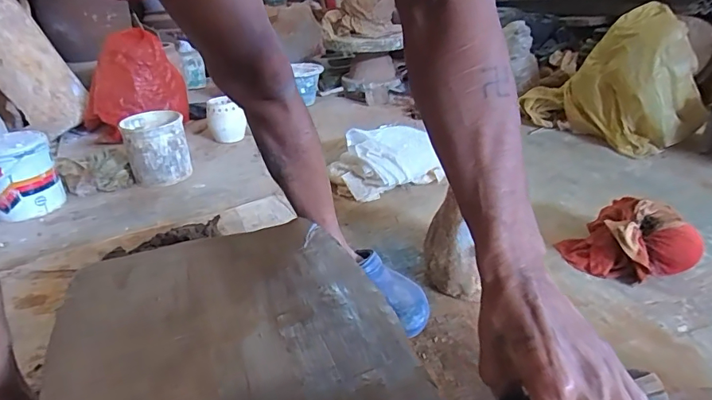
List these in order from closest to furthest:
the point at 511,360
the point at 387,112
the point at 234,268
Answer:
the point at 511,360
the point at 234,268
the point at 387,112

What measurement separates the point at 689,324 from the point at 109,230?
1.271 meters

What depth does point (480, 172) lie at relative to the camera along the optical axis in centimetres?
36.2

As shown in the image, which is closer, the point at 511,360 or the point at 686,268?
the point at 511,360

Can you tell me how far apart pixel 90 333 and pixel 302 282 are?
0.240m

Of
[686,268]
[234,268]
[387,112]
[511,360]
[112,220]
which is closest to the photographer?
[511,360]

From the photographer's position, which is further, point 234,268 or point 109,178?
point 109,178

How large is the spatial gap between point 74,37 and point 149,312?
190.1cm

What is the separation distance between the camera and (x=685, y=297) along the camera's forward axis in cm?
86.9

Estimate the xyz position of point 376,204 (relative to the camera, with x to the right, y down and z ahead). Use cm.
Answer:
(5.4, 1.2, 122.0)

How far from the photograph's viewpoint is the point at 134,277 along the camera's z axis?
0.575 m

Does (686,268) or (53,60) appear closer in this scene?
(686,268)

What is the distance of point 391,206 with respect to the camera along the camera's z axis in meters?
1.214

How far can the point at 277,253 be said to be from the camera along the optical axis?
63.5cm

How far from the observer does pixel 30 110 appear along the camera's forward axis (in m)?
1.619

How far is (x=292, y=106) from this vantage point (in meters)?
0.668

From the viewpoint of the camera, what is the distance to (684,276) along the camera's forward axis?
949 millimetres

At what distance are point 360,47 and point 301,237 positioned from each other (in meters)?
1.541

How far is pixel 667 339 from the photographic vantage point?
785 mm

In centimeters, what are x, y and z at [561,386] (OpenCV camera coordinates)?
(13.0, 11.8, 29.7)

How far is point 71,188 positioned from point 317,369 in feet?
3.836

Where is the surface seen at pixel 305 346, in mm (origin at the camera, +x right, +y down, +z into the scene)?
(-53, 152, 476)

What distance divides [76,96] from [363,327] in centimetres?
173.1
